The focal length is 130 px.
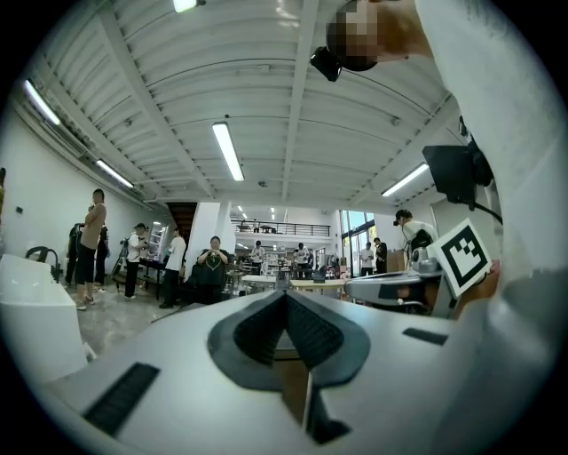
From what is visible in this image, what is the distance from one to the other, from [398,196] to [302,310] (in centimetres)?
396.7

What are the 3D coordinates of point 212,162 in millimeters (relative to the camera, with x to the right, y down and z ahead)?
(-1263, -1151, 2028)

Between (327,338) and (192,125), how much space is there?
2.26 meters

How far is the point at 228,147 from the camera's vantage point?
1435 millimetres

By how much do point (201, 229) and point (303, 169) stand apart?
2.69 m

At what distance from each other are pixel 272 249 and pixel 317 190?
77.82 inches

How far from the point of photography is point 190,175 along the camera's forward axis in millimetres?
2202

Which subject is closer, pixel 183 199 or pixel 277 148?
pixel 277 148

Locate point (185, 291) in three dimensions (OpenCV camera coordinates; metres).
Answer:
(-1.928, 1.228, 2.086)

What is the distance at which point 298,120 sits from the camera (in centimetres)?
134.7

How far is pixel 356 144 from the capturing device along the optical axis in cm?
159.7

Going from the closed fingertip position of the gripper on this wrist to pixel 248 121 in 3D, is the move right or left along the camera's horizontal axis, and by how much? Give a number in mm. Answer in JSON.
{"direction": "left", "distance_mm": 451}

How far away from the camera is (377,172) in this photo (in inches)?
82.96

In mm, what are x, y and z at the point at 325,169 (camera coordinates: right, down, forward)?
(702, -1035, 2186)

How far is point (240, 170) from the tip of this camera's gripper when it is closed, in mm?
2121

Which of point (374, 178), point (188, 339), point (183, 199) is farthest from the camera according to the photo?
point (183, 199)

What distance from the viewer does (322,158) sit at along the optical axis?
6.400 feet

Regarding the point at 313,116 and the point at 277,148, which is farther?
the point at 277,148

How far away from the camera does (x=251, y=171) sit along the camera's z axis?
232.0 cm

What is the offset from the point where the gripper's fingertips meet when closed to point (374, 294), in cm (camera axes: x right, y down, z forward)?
(10.2, 2.8, 2.6)

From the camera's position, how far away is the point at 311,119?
1.33 metres

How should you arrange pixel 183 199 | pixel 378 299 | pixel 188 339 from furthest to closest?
pixel 183 199, pixel 378 299, pixel 188 339

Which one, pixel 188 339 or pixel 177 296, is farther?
pixel 177 296

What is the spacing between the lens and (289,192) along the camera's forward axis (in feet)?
9.79

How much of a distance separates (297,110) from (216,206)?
2.96 meters

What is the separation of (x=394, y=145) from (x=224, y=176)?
117.80 inches

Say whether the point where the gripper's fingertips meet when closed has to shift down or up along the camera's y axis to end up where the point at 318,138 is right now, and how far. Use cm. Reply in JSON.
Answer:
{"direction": "up", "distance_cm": 127.1}
